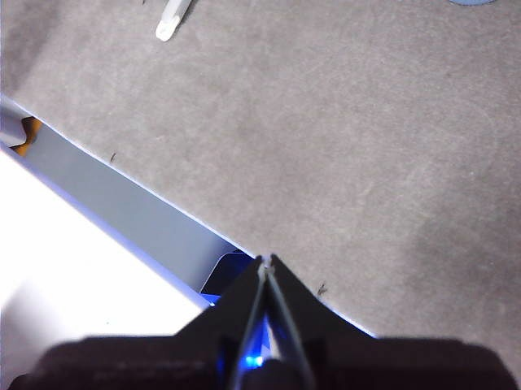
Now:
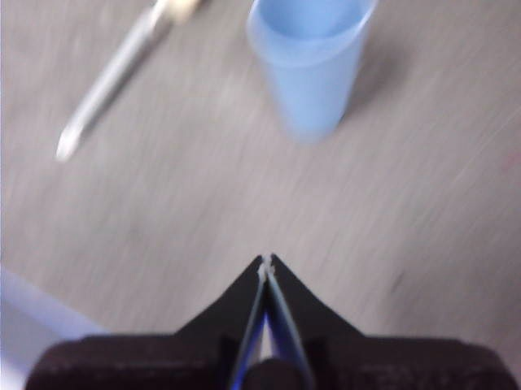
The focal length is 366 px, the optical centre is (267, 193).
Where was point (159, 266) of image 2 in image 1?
[269, 175]
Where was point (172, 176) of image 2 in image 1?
[280, 70]
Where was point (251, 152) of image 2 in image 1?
[382, 34]
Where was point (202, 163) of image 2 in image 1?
[317, 52]
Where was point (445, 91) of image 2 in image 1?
out of view
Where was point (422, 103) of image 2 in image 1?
out of view
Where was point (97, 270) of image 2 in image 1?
[205, 176]
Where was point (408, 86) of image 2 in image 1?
out of view
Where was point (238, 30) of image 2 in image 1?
out of view
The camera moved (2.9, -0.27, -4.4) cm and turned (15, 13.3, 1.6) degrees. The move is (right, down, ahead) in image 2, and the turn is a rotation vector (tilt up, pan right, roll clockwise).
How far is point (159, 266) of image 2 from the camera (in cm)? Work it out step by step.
Match in image 1: (269, 175)
Lens distortion: small
Corrected for the turn = (269, 175) rotated by (-15, -13.3, -1.6) degrees = (182, 274)
Disparity in x = 182 - 159 = 23 px
Pixels from centre = 182 - 267 = -85 px
Depth = (focal length * move right - pixels from centre * move ahead) / disparity = (366 * 2.9 - (-85) * (-4.4)) / 23 = (1061.4 - 374) / 23 = 687.4 / 23 = 29.9 cm
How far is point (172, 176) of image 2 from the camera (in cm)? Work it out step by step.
Match in image 1: (280, 70)
Lens distortion: small
Corrected for the turn = (280, 70) rotated by (-15, -13.3, -1.6) degrees = (193, 170)
Disparity in x = 193 - 172 = 21 px
Pixels from centre = 193 - 267 = -74 px
Depth = (focal length * move right - pixels from centre * move ahead) / disparity = (366 * 2.9 - (-74) * (-4.4)) / 21 = (1061.4 - 325.6) / 21 = 735.8 / 21 = 35.0 cm
